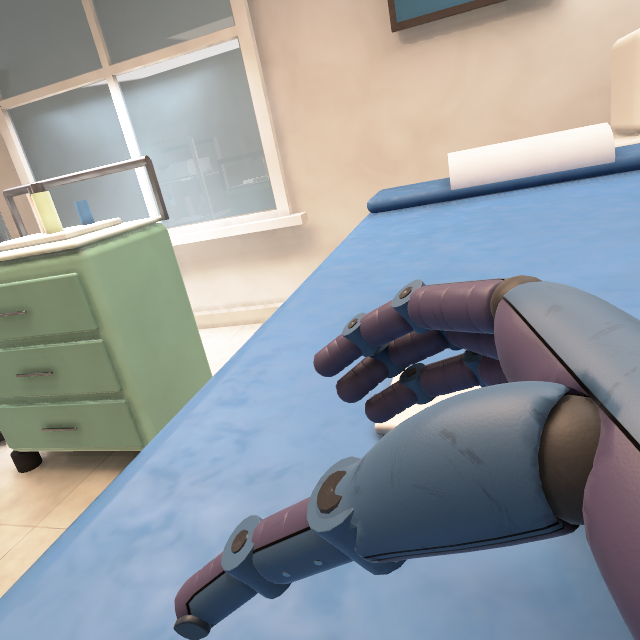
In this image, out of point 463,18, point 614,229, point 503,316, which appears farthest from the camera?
point 463,18

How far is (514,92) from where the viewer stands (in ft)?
7.373

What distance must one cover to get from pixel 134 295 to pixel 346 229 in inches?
57.34

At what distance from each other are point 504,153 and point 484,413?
1472 millimetres

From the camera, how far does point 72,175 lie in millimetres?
1788

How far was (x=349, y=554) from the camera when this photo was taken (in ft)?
0.363

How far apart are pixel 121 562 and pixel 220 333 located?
2.732 m

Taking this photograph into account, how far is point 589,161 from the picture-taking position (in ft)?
4.261

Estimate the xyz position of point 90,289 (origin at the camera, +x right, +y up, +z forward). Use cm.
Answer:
(-70.2, 9.3, 141.6)

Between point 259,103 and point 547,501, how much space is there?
104.93 inches

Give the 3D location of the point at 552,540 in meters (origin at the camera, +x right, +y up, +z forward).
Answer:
(0.123, -0.117, 0.245)

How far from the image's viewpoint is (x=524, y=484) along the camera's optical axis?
0.257 ft

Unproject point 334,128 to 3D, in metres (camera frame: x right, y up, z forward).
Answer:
(0.079, 1.042, 2.519)

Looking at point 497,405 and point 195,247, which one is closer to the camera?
point 497,405

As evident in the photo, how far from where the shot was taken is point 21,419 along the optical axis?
1.696 meters

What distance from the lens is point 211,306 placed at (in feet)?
10.322

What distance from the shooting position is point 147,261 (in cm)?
164.7

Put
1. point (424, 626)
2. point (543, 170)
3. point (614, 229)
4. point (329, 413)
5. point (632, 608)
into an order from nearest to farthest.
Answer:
1. point (632, 608)
2. point (424, 626)
3. point (329, 413)
4. point (614, 229)
5. point (543, 170)

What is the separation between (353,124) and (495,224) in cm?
172.0

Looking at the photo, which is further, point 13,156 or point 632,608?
point 13,156

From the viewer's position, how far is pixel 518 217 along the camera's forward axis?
102.2 centimetres

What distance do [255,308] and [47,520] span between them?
1.711 metres

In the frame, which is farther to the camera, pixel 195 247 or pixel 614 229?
pixel 195 247
